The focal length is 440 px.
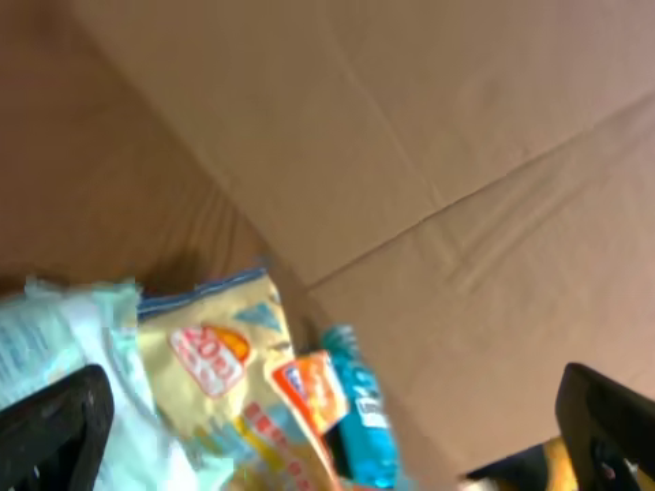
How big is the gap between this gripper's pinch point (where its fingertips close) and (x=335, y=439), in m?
0.309

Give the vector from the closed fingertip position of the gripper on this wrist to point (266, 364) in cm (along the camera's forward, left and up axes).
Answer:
(13.3, 3.1, -2.7)

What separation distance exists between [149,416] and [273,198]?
27.9cm

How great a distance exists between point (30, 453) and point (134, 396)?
127mm

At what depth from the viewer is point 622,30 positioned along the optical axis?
0.356 metres

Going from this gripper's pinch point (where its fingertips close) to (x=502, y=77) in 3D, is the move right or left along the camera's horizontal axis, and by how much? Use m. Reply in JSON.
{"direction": "right", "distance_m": 0.150}

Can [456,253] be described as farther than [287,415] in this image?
Yes

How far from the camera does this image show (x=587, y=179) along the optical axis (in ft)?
1.398

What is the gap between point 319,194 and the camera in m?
0.435

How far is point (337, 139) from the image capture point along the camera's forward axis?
15.96 inches

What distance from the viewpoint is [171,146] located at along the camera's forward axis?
40.5cm

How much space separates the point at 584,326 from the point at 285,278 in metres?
0.356

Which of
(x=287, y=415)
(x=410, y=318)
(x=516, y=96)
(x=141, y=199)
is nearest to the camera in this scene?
(x=287, y=415)

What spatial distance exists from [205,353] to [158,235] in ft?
0.455

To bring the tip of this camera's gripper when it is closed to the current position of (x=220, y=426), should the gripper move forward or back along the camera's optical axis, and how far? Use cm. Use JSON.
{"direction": "forward", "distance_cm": 11.6}

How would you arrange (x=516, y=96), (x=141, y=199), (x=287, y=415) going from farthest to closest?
(x=516, y=96)
(x=141, y=199)
(x=287, y=415)

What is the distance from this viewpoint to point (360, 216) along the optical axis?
1.466ft

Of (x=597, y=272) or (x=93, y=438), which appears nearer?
(x=93, y=438)

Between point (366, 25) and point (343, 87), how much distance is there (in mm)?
52

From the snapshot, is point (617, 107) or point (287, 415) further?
point (617, 107)

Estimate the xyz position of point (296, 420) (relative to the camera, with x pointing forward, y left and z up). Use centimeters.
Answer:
(21.8, 1.5, -8.6)

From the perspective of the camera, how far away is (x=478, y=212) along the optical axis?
1.461ft

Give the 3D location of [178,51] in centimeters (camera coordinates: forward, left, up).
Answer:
(36.5, 12.4, 16.1)

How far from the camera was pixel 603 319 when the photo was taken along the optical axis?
0.514 metres

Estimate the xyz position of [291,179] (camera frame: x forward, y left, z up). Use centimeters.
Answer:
(42.7, 3.5, 6.4)

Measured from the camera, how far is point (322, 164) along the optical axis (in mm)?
419

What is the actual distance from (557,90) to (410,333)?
29.8 cm
